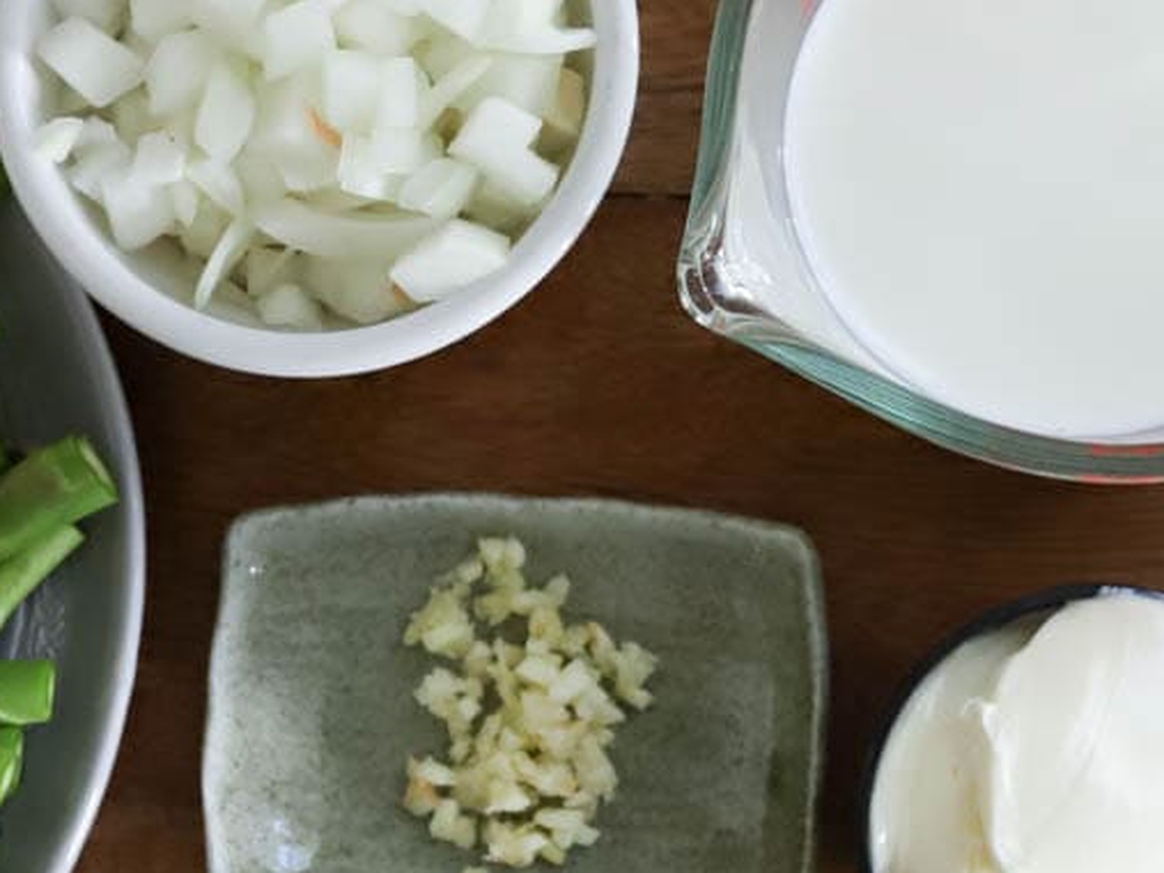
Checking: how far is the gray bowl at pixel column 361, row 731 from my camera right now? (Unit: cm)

56.4

